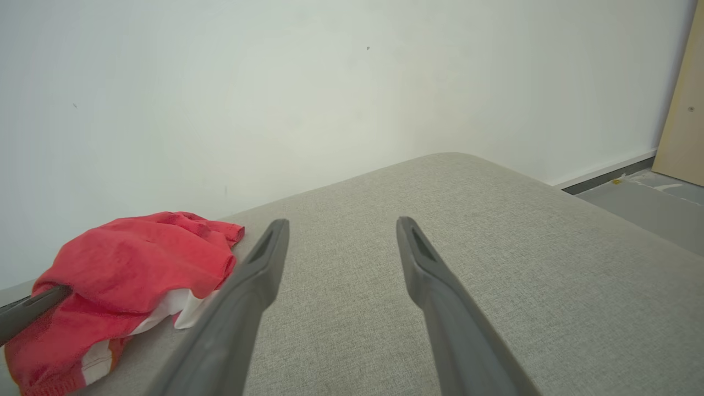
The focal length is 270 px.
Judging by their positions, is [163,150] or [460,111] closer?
[163,150]

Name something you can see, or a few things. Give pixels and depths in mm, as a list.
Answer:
- garment [132, 253]: 229 mm

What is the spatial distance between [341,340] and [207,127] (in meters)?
0.53

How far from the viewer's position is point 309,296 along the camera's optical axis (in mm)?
250

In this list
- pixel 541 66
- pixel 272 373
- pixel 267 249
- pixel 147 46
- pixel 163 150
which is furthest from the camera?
pixel 541 66

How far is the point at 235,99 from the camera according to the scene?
0.54 meters

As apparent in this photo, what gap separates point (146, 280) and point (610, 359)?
339mm

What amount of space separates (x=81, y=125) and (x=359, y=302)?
2.132 feet

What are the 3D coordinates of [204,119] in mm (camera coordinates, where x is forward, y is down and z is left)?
(544, -205, 305)

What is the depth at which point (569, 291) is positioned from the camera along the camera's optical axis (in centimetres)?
20.5

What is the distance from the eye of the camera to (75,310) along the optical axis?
210 mm

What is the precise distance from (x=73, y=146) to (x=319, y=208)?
535mm

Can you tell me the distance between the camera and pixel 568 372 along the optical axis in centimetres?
15.8

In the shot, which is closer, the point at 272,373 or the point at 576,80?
the point at 272,373

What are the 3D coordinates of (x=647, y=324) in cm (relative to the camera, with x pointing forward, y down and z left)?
(17.1, 7.0, -19.7)

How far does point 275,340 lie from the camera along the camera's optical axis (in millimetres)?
218

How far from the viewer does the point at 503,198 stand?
0.34 m

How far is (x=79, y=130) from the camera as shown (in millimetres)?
501
